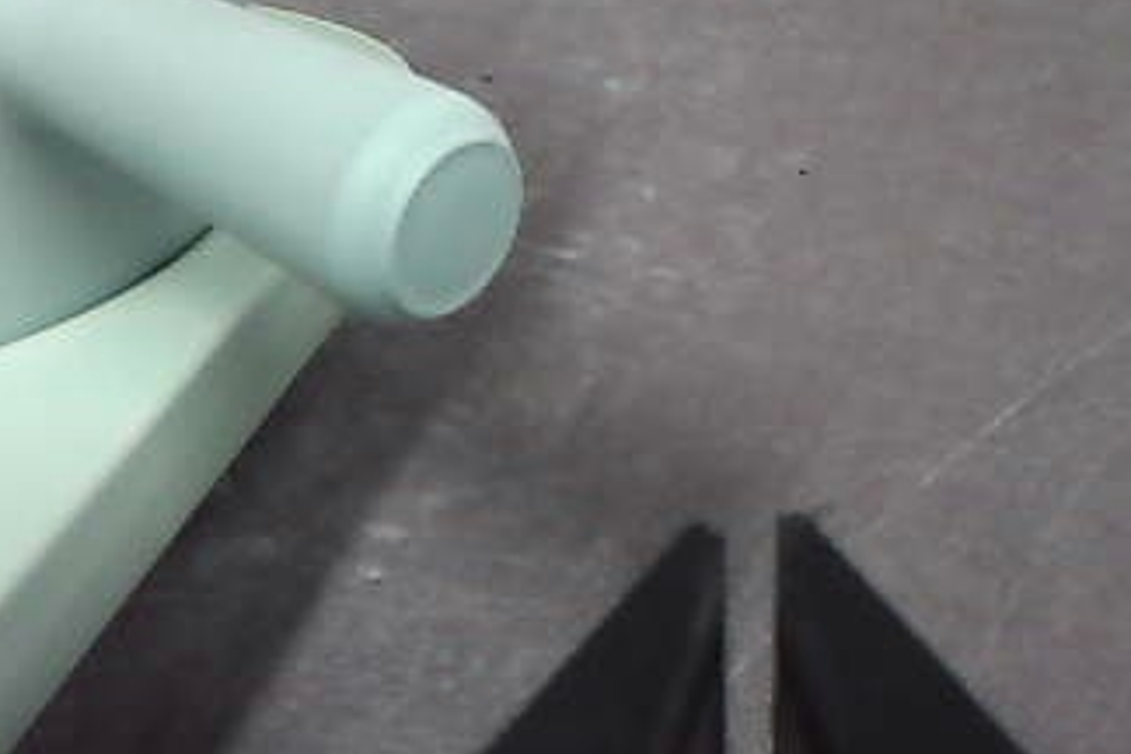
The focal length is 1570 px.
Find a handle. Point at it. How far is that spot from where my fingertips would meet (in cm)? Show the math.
Where the fingertips would meet: pixel (755, 575), depth ≈ 12.3 cm
Handle: pixel (354, 169), depth ≈ 19.4 cm
Forward = object depth − fingertip depth = 19.4 − 12.3 = 7.1 cm
Right of the fingertips ≈ -4.9 cm
Down from the fingertips ≈ -3.3 cm
Straight-line distance = √(forward² + right² + down²) = √(7.1² + (-4.9)² + (-3.3)²) = 9.2 cm
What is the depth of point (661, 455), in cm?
33.6
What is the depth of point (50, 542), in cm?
22.3
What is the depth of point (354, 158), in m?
0.194
